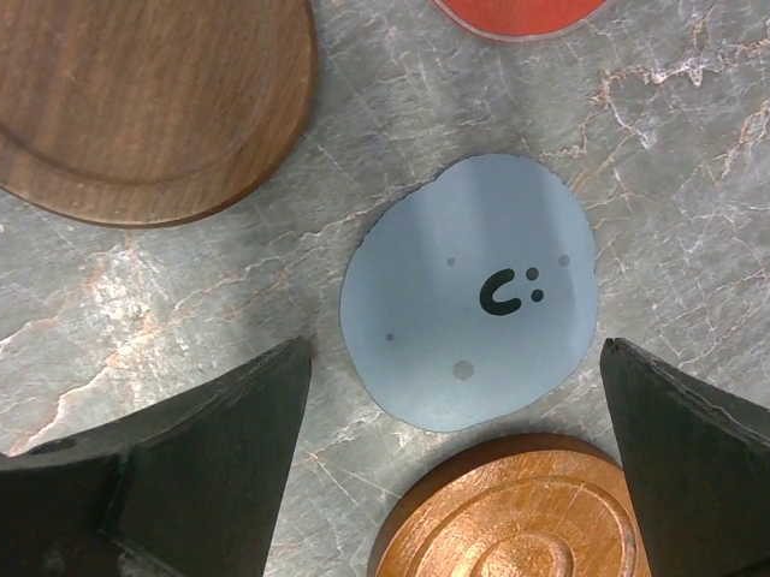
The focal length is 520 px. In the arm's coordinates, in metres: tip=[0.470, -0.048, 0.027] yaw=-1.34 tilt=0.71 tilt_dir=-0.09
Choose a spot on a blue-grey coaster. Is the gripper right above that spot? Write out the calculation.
Blue-grey coaster: pixel (471, 285)
Where the gripper would land: (442, 334)
Offset right in the image ≈ 0.009 m
Offset up in the image ≈ 0.015 m
Image right, in the arm's axes = (cos(yaw), sin(yaw)) = (cos(-1.34), sin(-1.34)) = (0.229, -0.973)
Image up, in the arm's axes = (-sin(yaw), cos(yaw)) = (0.973, 0.229)
Move = offset right · image right + offset up · image up = 0.009 · (0.229, -0.973) + 0.015 · (0.973, 0.229) = (0.017, -0.005) m
New position = tip + move = (0.470, -0.048) + (0.017, -0.005) = (0.487, -0.053) m
Length of the move = √(0.017² + (-0.005)²) = 0.018 m
Lined up (within 0.02 m)? 0.018 < 0.02, so yes
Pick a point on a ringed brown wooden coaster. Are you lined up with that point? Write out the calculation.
Ringed brown wooden coaster: pixel (130, 102)
Where the gripper would land: (442, 334)
Offset right in the image ≈ -0.077 m
Offset up in the image ≈ 0.066 m
Image right, in the arm's axes = (cos(yaw), sin(yaw)) = (cos(-1.34), sin(-1.34)) = (0.229, -0.973)
Image up, in the arm's axes = (-sin(yaw), cos(yaw)) = (0.973, 0.229)
Move = offset right · image right + offset up · image up = -0.077 · (0.229, -0.973) + 0.066 · (0.973, 0.229) = (0.047, 0.090) m
New position = tip + move = (0.470, -0.048) + (0.047, 0.090) = (0.517, 0.042) m
Length of the move = √(0.047² + 0.090²) = 0.102 m
Lined up (within 0.02 m)? 0.102 ≥ 0.02, so no
